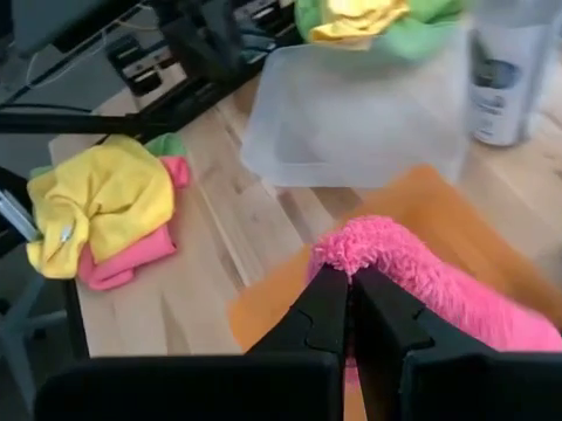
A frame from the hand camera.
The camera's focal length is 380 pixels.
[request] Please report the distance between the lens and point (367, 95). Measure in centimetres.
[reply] 52.0 centimeters
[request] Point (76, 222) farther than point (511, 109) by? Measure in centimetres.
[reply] 18.3 centimeters
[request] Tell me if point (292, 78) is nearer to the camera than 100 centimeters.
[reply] yes
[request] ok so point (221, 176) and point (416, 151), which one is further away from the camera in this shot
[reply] point (221, 176)
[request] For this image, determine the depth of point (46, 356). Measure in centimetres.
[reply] 140.2 centimeters
